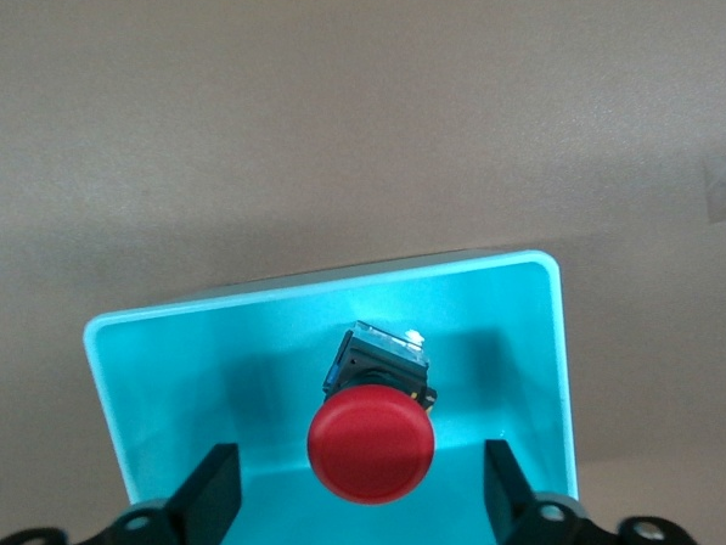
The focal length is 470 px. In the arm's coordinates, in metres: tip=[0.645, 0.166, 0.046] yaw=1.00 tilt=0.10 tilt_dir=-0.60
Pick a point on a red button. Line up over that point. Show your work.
Red button: at (370, 443)
Going straight down, the gripper lands at: (363, 457)
Gap right in the image ≈ 0.003 m
Gap up in the image ≈ 0.012 m
Image right, in the arm's axes = (cos(yaw), sin(yaw)) = (cos(1.00), sin(1.00)) = (0.540, 0.841)
Image up, in the arm's axes = (-sin(yaw), cos(yaw)) = (-0.841, 0.540)
Move = gap right × image right + gap up × image up = 0.003 × (0.540, 0.841) + 0.012 × (-0.841, 0.540) = (-0.008, 0.009) m
New position = tip + move = (0.645, 0.166) + (-0.008, 0.009) = (0.637, 0.175) m
Distance to move = √((-0.008)² + 0.009²) = 0.012 m
Lined up to begin with (within 0.02 m)? 0.012 < 0.02, so yes
